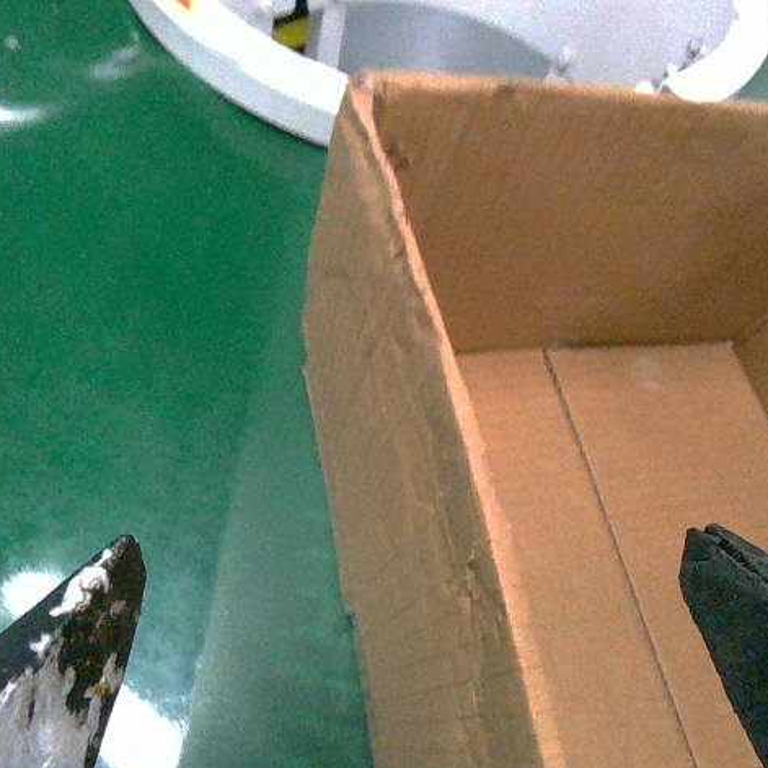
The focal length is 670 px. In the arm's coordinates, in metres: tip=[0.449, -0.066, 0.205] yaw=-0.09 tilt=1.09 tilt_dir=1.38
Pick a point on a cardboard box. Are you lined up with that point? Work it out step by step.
Cardboard box: at (589, 305)
Spot straight below the gripper: (297, 730)
Error right in the picture ≈ 0.152 m
Error up in the picture ≈ 0.210 m
Picture right, in the arm's axes = (cos(yaw), sin(yaw)) = (cos(-0.09), sin(-0.09)) = (0.996, -0.090)
Picture up, in the arm's axes = (-sin(yaw), cos(yaw)) = (0.090, 0.996)
Move = error right × picture right + error up × picture up = 0.152 × (0.996, -0.090) + 0.210 × (0.090, 0.996) = (0.170, 0.195) m
New position = tip + move = (0.449, -0.066) + (0.170, 0.195) = (0.619, 0.129) m
Length of the move = √(0.170² + 0.195²) = 0.259 m
Lined up (within 0.02 m)? 0.259 ≥ 0.02, so no
